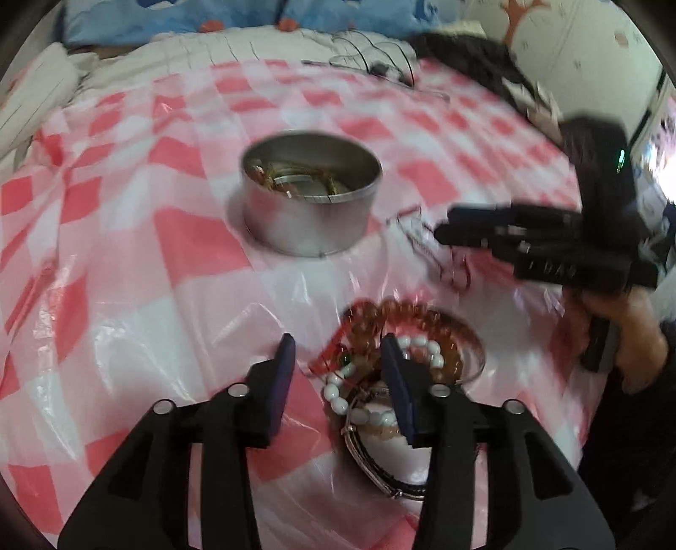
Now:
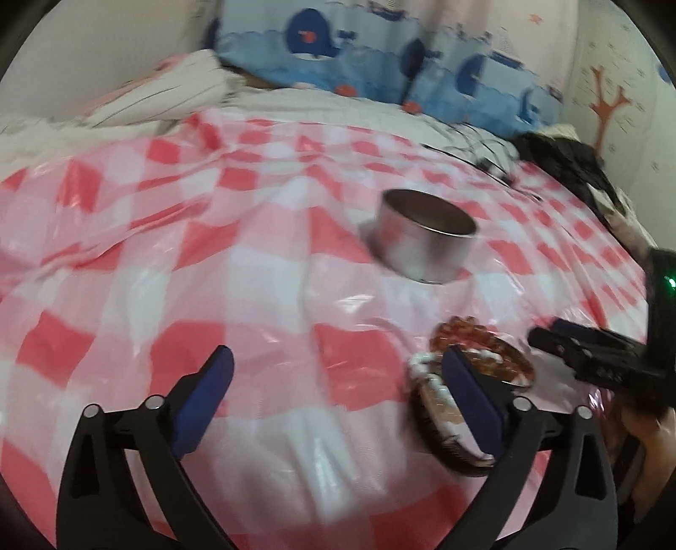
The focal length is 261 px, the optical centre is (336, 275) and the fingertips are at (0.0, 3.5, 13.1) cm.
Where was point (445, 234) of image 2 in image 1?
[334, 198]
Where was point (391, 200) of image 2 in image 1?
[253, 174]
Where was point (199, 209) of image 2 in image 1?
[50, 272]
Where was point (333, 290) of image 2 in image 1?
[207, 326]
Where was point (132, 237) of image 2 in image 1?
[13, 344]
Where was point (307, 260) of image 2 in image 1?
[169, 295]
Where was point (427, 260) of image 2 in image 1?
[321, 227]
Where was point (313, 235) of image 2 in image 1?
[166, 256]
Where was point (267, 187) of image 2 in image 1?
[111, 197]
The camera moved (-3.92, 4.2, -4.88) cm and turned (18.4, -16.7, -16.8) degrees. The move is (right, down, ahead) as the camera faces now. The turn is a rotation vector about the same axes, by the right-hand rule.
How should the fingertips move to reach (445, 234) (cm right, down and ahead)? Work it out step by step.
Match in image 1: (334, 198)
Lens distortion: small
Without the rotation = (334, 198) rotated by (-18.4, 16.7, 16.8) degrees = (421, 296)
Parallax in y = 296 - 234 = 62 px
Pixels from centre = 296 - 275 = 21 px
Depth = (focal length × move down - pixels from centre × move ahead) / parallax = (261 × 4.2 - 21 × (-4.88)) / 62 = (1096.2 - (-102.48)) / 62 = 1198.68 / 62 = 19.3 cm
Right of the camera ≈ 8.8 cm
Down from the camera ≈ -3.3 cm
Offset = (right, down, depth) - fingertips = (8.8, -3.3, 19.3) - (0.0, 3.5, 13.1) = (8.8, -6.8, 6.2) cm
Between the fingers? no
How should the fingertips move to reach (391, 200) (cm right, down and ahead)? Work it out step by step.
Match in image 1: (253, 174)
Lens distortion: too large to triangulate
Estimated depth ≈ 25.2 cm
Right of the camera ≈ 5.6 cm
Down from the camera ≈ -7.5 cm
Offset = (right, down, depth) - fingertips = (5.6, -7.5, 25.2) - (0.0, 3.5, 13.1) = (5.6, -11.0, 12.1) cm
Between the fingers? no
